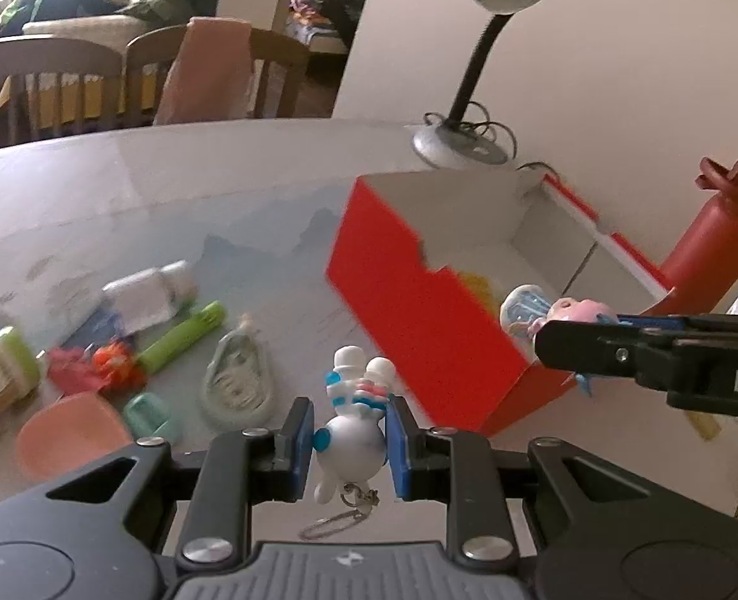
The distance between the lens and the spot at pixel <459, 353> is 31.7 centimetres.
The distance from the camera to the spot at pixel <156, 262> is 39.0 centimetres.
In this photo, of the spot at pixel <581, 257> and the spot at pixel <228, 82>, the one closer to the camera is the spot at pixel <581, 257>.
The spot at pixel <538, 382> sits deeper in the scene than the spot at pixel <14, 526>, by 25.6 centimetres.
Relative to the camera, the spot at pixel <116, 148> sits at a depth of 49.8 centimetres.
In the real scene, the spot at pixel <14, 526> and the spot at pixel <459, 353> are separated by 28.8 centimetres, point to point.
